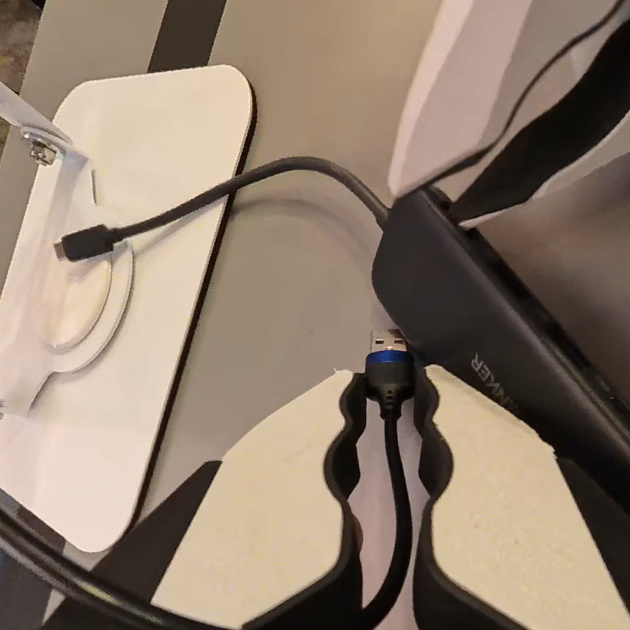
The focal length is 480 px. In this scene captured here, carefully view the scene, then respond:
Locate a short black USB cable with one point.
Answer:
(64, 567)

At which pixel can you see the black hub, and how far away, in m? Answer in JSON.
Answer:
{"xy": [528, 368], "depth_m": 0.105}

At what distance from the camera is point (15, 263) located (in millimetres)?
322

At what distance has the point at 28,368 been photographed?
0.914 ft

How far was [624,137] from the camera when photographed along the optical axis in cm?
10.0

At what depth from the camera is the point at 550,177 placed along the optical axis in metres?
0.105

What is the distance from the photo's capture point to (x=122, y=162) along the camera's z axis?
0.919ft

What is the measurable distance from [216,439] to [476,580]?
150mm

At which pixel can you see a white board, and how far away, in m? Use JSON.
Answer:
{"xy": [114, 399], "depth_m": 0.235}

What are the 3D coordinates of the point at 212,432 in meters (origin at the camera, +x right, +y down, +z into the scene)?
(-0.041, 0.050, 0.198)

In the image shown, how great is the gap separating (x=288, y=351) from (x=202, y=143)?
112 mm

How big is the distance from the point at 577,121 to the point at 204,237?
158 mm

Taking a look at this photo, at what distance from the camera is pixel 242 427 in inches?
7.46

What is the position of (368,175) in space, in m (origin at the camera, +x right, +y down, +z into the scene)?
(0.021, -0.048, 0.188)

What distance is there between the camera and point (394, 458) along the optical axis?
11.9 cm

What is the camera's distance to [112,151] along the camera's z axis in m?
0.290
